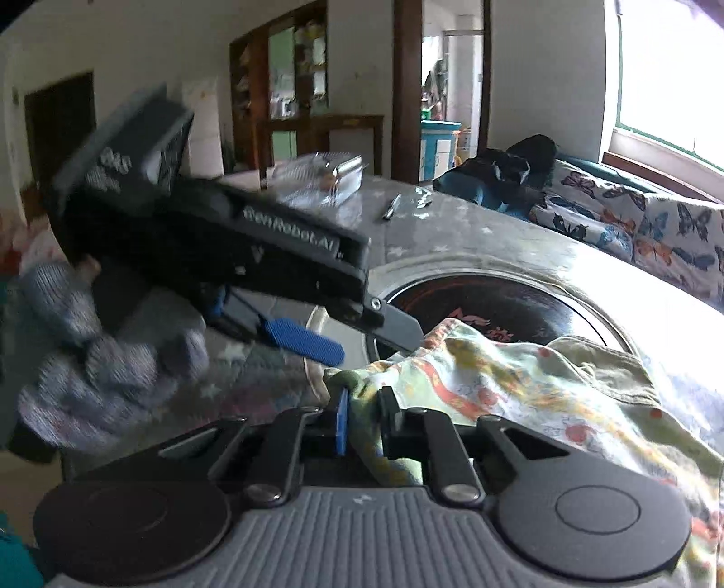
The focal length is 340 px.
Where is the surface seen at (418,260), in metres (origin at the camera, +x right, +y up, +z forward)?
(0.070, 0.065, 0.408)

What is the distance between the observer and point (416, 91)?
2348mm

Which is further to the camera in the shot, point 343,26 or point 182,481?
point 343,26

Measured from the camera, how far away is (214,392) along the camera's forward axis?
0.754 ft

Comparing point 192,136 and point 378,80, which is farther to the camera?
point 192,136

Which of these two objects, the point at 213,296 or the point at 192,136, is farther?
the point at 192,136

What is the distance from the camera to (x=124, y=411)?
0.384 ft

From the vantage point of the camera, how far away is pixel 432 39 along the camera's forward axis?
3067mm

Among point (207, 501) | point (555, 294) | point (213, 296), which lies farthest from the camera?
point (555, 294)

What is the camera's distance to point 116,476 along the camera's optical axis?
4.9 centimetres

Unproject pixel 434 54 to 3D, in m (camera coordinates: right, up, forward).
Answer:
(0.904, 3.203, 3.193)

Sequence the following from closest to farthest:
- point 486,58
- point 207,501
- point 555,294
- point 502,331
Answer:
point 207,501, point 502,331, point 555,294, point 486,58

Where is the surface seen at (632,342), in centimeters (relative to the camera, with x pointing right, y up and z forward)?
(28.1, -3.0, 26.6)

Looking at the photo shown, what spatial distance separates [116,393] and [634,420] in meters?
0.310

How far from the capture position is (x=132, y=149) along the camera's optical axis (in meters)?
0.106

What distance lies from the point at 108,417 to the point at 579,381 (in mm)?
290

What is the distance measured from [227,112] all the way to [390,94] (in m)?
3.183

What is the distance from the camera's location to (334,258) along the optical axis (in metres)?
0.124

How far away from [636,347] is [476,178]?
1.345 meters

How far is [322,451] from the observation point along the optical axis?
0.305 feet

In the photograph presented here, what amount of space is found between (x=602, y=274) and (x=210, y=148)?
4.753 metres

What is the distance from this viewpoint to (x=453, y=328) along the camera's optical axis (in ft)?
0.852

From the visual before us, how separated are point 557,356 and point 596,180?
5.891 ft
